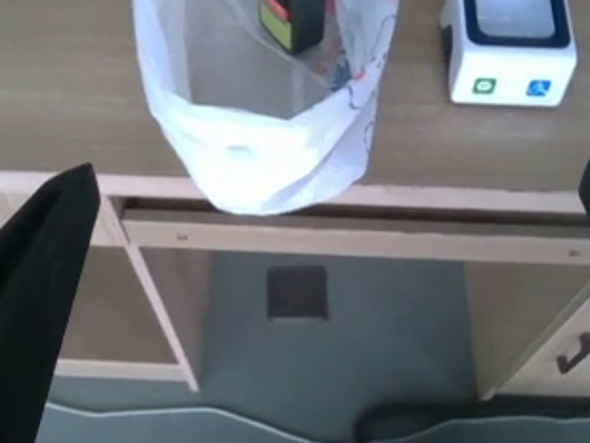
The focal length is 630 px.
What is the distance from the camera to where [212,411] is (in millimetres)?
1128

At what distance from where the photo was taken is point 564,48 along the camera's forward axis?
519 millimetres

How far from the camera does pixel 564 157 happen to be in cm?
53.2

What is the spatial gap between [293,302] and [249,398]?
20.1 centimetres

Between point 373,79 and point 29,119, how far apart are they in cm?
29.4

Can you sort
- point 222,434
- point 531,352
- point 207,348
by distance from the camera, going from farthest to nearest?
point 207,348, point 222,434, point 531,352

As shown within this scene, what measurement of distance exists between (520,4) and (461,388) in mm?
795

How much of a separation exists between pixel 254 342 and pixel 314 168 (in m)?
0.79

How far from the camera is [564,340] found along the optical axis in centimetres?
83.5

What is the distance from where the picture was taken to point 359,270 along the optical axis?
4.243ft

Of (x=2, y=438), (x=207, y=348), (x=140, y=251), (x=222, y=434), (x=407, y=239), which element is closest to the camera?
(x=2, y=438)

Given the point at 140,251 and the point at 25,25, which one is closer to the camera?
the point at 25,25

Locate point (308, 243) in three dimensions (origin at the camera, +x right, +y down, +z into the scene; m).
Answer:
(0.011, 0.022, 0.630)

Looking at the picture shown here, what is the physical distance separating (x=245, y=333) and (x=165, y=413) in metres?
0.20

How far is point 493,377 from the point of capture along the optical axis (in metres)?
1.05

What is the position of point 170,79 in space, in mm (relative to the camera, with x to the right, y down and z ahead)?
(-87, -98, 436)

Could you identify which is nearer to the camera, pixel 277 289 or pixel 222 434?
pixel 222 434

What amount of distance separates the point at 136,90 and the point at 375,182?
8.95 inches

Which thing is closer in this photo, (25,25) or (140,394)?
(25,25)

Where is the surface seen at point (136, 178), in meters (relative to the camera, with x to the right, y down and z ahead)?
(-0.130, -0.034, 0.512)

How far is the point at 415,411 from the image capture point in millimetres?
1138

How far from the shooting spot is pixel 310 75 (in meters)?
0.57

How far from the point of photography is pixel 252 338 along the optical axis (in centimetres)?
120.2
